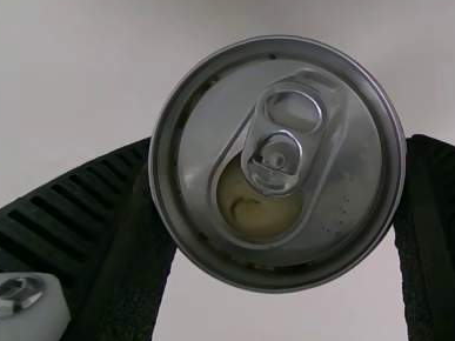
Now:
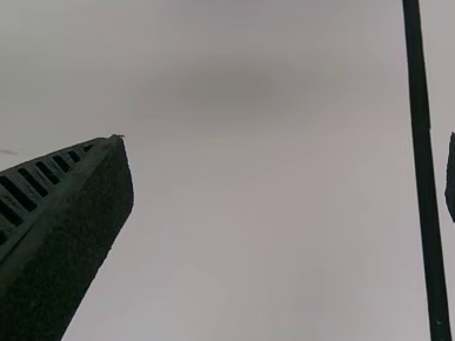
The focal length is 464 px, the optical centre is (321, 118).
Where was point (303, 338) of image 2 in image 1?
out of view
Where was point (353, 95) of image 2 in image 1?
hidden
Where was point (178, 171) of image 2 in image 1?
hidden
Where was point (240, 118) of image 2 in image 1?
hidden
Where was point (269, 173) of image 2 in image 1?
[235, 315]
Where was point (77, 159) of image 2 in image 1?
on the gripper
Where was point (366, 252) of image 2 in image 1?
out of view
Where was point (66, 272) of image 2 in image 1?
on the gripper
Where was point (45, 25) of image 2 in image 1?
out of view
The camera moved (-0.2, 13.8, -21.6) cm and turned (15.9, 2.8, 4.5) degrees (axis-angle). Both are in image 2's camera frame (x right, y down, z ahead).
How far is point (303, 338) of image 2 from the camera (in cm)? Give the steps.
Match in image 1: out of view, so can't triangulate
Depth by eye ≈ 38.6 cm
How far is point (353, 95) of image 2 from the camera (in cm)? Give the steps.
Match in image 1: hidden, so can't triangulate
Depth by eye ≈ 47.9 cm
